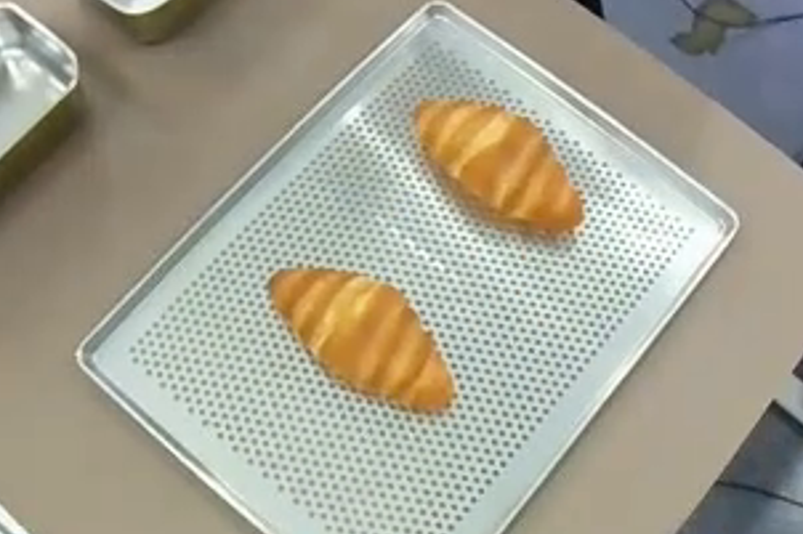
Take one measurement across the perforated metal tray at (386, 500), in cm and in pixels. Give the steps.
Actual size ≈ 30.7 cm
Edge pixels: (256, 165), (573, 436)
Size in the image = √((573 - 256)² + (436 - 165)²) = 417 px
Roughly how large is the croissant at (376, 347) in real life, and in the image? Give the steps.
Actual size ≈ 12.5 cm
Edge pixels: (311, 268), (427, 410)
Size in the image = √((427 - 311)² + (410 - 268)²) = 183 px
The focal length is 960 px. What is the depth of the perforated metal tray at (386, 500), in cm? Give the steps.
Distance = focal length × actual size / size in the image = 960 × 30.7 / 417 = 70.7 cm
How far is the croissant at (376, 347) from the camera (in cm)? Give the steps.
Distance = focal length × actual size / size in the image = 960 × 12.5 / 183 = 65.6 cm
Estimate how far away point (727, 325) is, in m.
0.694
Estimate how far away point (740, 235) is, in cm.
71.4
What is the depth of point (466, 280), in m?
0.692
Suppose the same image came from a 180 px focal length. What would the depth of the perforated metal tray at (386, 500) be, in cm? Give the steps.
Distance = focal length × actual size / size in the image = 180 × 30.7 / 417 = 13.3 cm
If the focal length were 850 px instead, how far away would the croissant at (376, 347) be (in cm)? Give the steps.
Distance = focal length × actual size / size in the image = 850 × 12.5 / 183 = 58.1 cm
